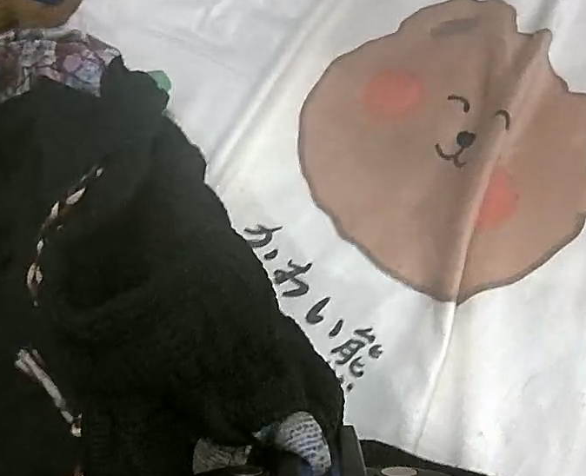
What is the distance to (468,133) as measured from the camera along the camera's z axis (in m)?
0.327

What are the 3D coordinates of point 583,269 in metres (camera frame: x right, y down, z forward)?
(0.129, 0.013, 0.266)

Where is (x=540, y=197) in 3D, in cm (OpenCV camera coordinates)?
(11.8, -2.1, 29.4)

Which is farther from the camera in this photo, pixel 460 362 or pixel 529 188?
pixel 529 188

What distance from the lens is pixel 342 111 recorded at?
358 mm

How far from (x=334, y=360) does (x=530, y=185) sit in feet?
0.425

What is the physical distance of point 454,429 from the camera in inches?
9.14

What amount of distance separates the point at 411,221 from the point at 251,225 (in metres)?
0.079

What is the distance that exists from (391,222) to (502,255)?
0.055 m

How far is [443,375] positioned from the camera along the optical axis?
248 mm

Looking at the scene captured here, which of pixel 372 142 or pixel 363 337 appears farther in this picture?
pixel 372 142

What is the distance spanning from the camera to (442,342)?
256 millimetres

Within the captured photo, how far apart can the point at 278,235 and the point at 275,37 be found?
0.169 meters

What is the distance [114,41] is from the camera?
1.499 ft

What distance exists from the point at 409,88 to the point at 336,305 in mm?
147

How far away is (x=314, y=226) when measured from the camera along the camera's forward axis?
31.2 cm

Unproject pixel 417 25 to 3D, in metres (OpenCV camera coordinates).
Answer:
(0.079, -0.138, 0.396)

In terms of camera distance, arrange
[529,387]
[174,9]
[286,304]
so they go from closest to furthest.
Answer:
[529,387] < [286,304] < [174,9]

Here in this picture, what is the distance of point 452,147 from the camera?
0.323 meters

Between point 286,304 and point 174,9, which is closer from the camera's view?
point 286,304

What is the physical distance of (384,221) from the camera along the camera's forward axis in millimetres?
304

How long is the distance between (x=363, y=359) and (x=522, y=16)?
257 millimetres

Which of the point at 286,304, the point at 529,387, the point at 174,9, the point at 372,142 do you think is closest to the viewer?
the point at 529,387
